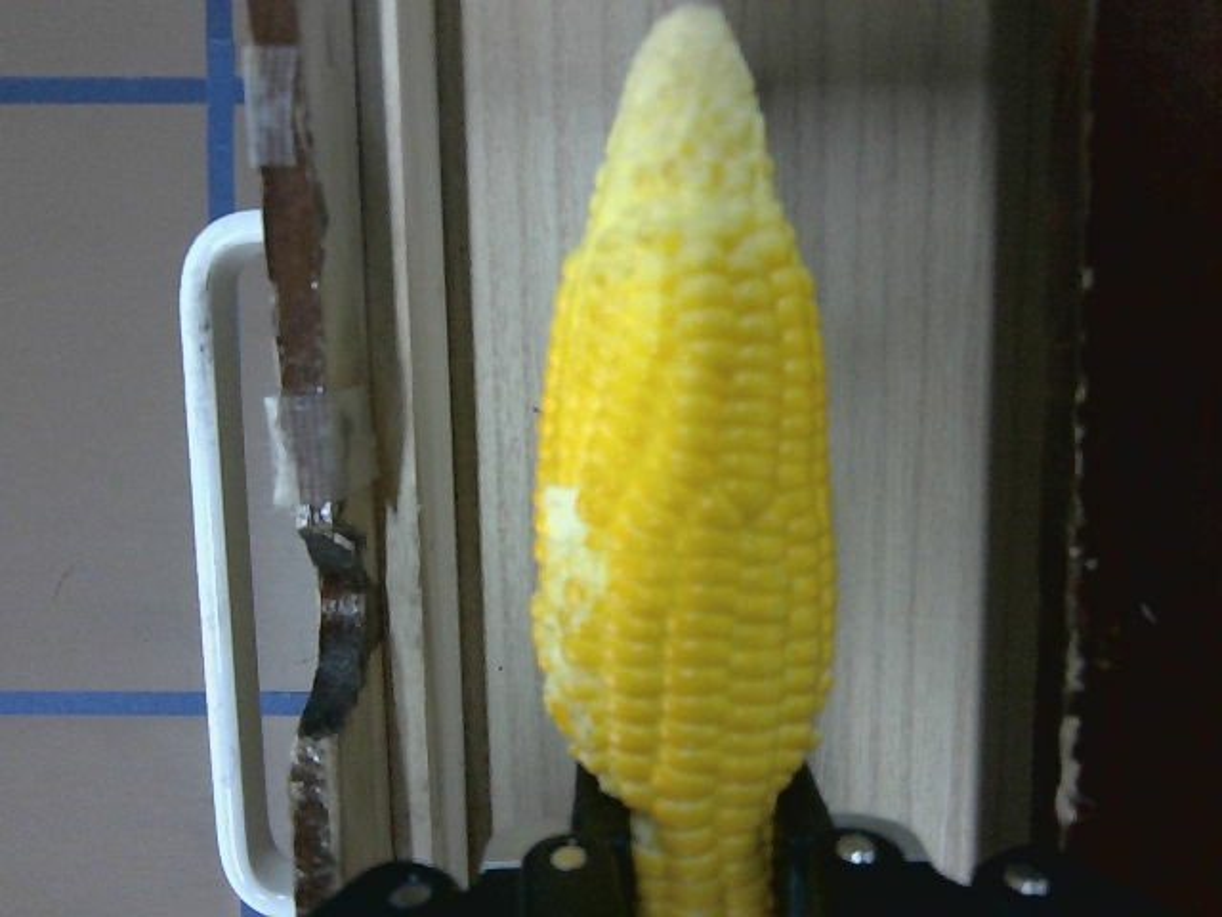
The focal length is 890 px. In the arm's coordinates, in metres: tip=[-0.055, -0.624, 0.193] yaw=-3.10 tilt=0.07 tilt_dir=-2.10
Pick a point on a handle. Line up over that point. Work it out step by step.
Handle: pixel (226, 247)
Where the gripper would land: (654, 663)
Error right in the image ≈ -0.096 m
Error up in the image ≈ 0.105 m
Image right, in the arm's axes = (cos(yaw), sin(yaw)) = (cos(-3.10), sin(-3.10)) = (-0.999, -0.042)
Image up, in the arm's axes = (-sin(yaw), cos(yaw)) = (0.042, -0.999)
Move = error right × image right + error up × image up = -0.096 × (-0.999, -0.042) + 0.105 × (0.042, -0.999) = (0.100, -0.101) m
Target = tip + move = (-0.055, -0.624) + (0.100, -0.101) = (0.045, -0.725) m
Length of the move = √(0.100² + (-0.101)²) = 0.142 m
Lined up already (within 0.02 m)? 0.142 ≥ 0.02, so no
